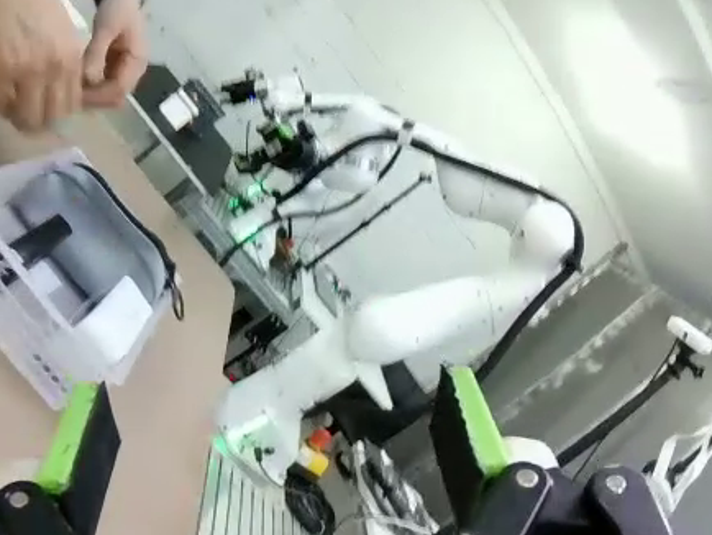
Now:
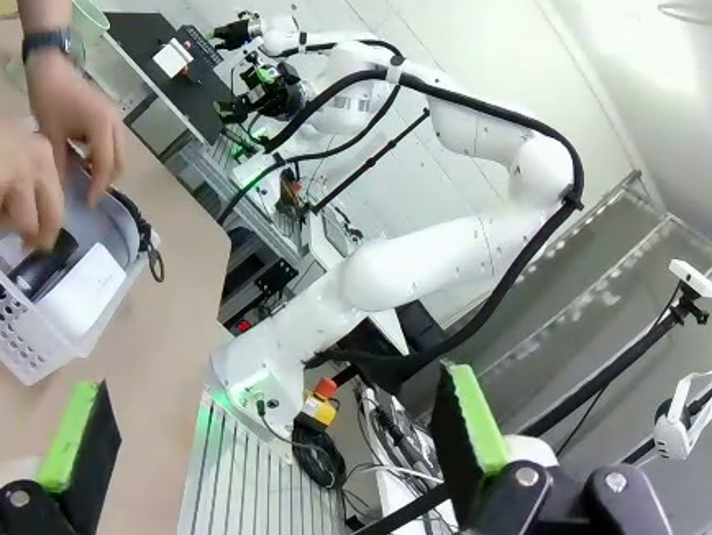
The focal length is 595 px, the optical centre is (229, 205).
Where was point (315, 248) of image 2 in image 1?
[307, 304]
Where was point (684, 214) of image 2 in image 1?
[669, 285]
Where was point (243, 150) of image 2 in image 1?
[240, 204]
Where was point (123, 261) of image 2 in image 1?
[149, 297]
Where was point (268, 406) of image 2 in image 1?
[264, 453]
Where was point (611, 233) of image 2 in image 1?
[594, 304]
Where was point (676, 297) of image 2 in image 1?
[673, 354]
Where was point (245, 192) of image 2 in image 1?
[241, 245]
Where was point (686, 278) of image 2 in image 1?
[683, 335]
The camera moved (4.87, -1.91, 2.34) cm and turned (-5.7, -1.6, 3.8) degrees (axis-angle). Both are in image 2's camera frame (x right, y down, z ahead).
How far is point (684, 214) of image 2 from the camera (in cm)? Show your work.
In image 1: (669, 285)
Lens distortion: too large to triangulate
Estimated depth ~ 287.7 cm
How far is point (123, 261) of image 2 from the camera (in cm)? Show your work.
In image 1: (149, 297)
Lens distortion: small
Corrected for the turn = (149, 297) rotated by (5.7, 1.6, -3.8) degrees = (171, 241)
Parallax in x = 171 - 123 = 48 px
Pixels from centre = 171 - 229 = -58 px
Depth = (focal length * move right - pixels from centre * move ahead) / parallax = (595 * 4.87 - (-58) * 2.34) / 48 = (2897.65 - (-135.72)) / 48 = 3033.37 / 48 = 63.2 cm
